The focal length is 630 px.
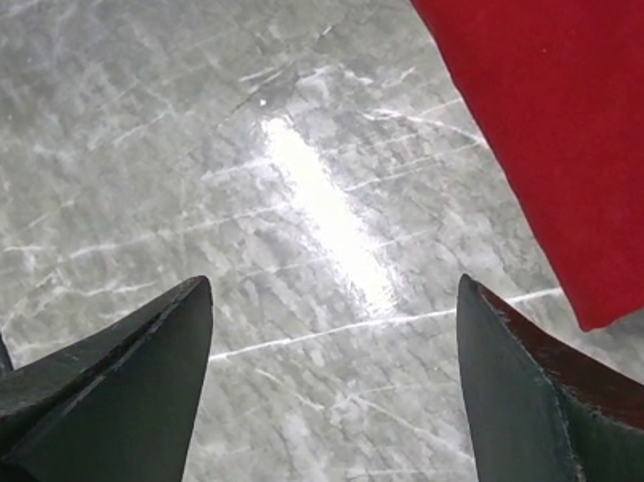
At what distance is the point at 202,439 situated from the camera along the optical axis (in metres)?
0.373

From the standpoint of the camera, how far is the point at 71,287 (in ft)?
1.406

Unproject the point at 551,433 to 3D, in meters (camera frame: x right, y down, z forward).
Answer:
(0.028, 0.023, 0.076)

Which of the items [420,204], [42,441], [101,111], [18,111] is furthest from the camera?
[18,111]

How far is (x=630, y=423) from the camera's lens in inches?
2.51

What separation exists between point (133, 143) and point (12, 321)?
0.513 feet

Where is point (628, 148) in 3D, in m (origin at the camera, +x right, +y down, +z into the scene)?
(0.138, -0.042, 0.274)

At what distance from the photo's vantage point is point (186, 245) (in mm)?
389

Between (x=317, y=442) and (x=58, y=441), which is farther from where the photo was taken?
(x=317, y=442)

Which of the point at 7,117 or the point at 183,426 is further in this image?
the point at 7,117

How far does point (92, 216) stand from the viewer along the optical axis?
0.426m

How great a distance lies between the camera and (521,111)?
29.9 cm

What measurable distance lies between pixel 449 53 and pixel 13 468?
293 mm

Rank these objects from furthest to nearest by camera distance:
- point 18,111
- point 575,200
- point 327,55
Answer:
1. point 18,111
2. point 327,55
3. point 575,200

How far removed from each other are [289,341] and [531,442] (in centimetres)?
27.3

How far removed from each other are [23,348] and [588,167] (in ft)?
1.249

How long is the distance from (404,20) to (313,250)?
0.135m

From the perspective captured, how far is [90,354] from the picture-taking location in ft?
0.328

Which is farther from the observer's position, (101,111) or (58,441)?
(101,111)

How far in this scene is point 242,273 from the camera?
14.53 inches

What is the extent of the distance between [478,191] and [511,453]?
0.229 meters

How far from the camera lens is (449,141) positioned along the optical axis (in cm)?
32.0

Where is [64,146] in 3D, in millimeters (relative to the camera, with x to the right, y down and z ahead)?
(-178, -66, 443)
